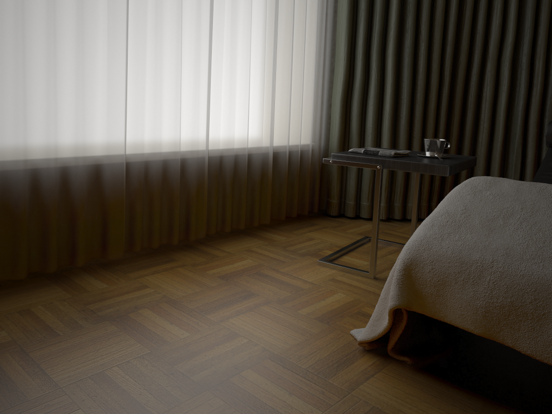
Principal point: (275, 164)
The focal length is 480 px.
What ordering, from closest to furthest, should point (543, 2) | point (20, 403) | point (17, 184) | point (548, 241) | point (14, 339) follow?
1. point (20, 403)
2. point (548, 241)
3. point (14, 339)
4. point (17, 184)
5. point (543, 2)

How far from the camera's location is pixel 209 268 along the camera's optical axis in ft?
6.85

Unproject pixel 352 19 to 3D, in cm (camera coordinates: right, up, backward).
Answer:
(47, 89, -294)

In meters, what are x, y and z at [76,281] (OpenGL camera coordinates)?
(-0.79, -0.46, -1.88)

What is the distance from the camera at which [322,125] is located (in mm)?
3003

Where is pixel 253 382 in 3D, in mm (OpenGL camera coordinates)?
(-60, -575, -1253)

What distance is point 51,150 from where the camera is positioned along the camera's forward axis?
1.80 metres

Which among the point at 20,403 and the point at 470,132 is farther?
the point at 470,132

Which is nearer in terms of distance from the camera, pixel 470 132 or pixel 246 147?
pixel 246 147

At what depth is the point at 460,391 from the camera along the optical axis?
4.11 feet

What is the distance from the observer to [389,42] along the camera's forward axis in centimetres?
294

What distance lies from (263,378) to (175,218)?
112 cm

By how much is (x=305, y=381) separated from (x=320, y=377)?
47 millimetres

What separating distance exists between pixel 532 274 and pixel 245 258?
1.35m

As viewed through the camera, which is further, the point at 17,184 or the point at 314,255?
the point at 314,255

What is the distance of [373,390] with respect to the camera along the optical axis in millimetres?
1242

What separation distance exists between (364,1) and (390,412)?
2.38 meters

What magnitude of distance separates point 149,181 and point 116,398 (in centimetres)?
114

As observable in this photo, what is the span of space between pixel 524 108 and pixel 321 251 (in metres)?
1.69

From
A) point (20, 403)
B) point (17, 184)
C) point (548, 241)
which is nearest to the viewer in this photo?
point (20, 403)

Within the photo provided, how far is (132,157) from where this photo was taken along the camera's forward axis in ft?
6.88

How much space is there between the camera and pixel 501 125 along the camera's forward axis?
3.07 metres

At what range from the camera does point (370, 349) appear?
1436 millimetres
